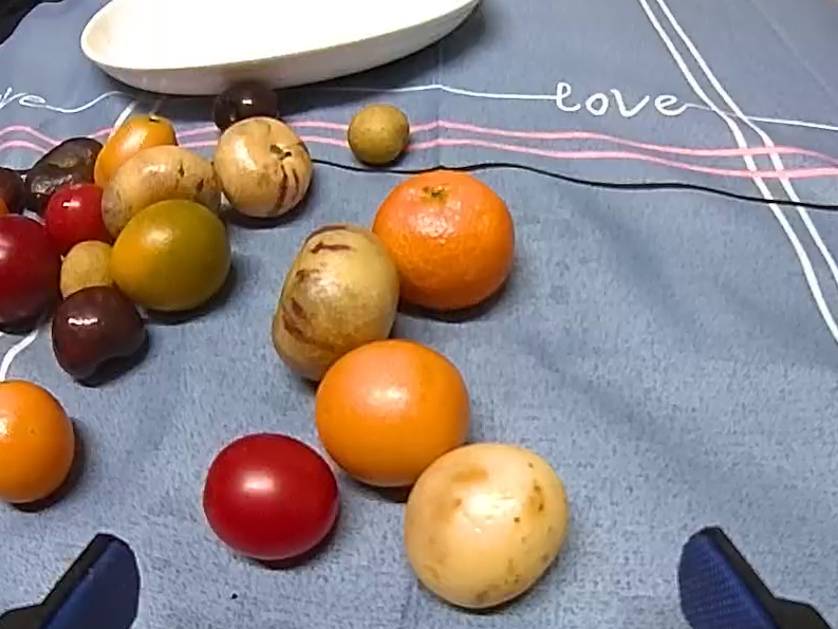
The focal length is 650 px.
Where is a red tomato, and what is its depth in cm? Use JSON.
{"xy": [269, 494], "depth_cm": 14.7}
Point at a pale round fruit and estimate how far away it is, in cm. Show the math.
Pixel: (486, 513)
Edge pixels: (404, 526), (566, 526)
Apparent span = 566 − 404 = 162 px
Real span ≈ 3.6 cm
Depth = focal length × real span / apparent span = 650 × 3.6 / 162 = 14.4 cm
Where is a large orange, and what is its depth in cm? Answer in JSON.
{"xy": [17, 431], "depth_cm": 15.5}
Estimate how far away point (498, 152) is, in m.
0.27
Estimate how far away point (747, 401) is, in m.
0.18
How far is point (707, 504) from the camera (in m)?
0.16
